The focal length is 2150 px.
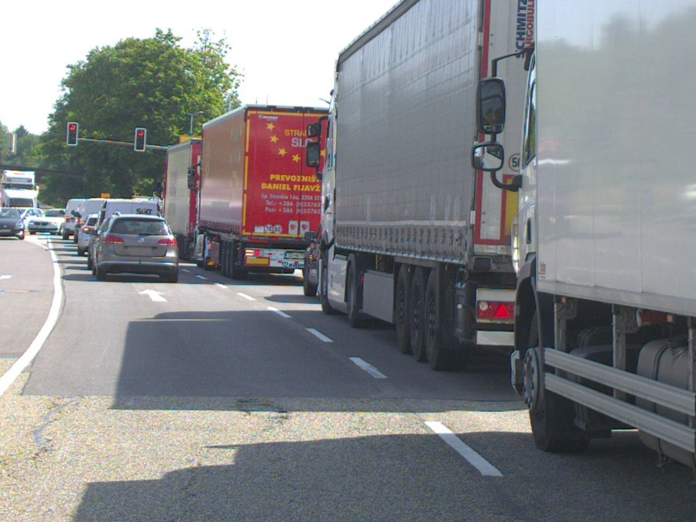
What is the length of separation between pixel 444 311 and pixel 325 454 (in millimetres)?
8266

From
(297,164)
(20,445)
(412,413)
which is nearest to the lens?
(20,445)

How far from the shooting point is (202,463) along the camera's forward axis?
1333cm

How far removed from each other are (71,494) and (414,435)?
4126 millimetres

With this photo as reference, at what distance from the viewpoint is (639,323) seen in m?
11.6

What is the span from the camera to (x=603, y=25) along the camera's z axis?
39.6 feet

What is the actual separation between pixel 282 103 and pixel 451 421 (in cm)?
3178

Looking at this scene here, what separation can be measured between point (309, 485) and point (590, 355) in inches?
82.7

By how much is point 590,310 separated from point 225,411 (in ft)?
14.3

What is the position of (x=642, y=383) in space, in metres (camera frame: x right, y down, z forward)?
(1.51, 0.62, 11.09)

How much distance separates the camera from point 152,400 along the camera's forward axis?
693 inches

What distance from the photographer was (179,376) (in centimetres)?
2024

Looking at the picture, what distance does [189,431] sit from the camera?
50.4 ft

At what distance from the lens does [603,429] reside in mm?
13439

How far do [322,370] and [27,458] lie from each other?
26.6 feet

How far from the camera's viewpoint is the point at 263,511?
11268mm

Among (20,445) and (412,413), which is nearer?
(20,445)

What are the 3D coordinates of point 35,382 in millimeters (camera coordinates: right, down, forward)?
(-2819, 1088, 19356)

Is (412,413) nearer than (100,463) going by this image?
No

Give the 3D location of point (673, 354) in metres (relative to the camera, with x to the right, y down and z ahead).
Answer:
(1.67, 0.48, 11.12)

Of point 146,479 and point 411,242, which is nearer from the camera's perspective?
point 146,479

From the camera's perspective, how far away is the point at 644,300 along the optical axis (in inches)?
433

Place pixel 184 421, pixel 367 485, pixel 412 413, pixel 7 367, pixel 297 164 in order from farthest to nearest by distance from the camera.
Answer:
pixel 297 164 → pixel 7 367 → pixel 412 413 → pixel 184 421 → pixel 367 485
